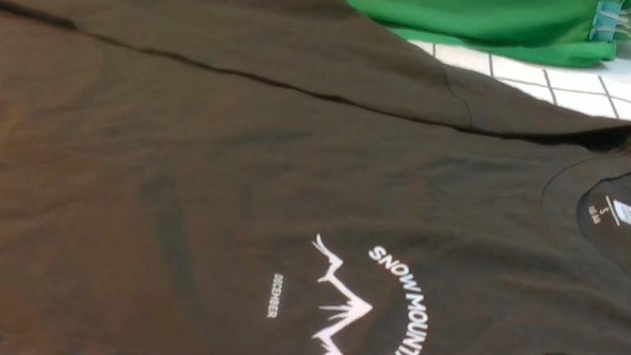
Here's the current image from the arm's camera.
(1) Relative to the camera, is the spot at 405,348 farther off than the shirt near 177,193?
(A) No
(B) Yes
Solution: A
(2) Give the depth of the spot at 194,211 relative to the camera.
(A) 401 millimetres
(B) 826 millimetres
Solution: A
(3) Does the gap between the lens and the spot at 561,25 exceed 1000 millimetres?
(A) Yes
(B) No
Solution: B
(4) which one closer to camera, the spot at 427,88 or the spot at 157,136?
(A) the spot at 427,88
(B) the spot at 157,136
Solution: B
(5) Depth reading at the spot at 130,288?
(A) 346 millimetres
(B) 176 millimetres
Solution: A
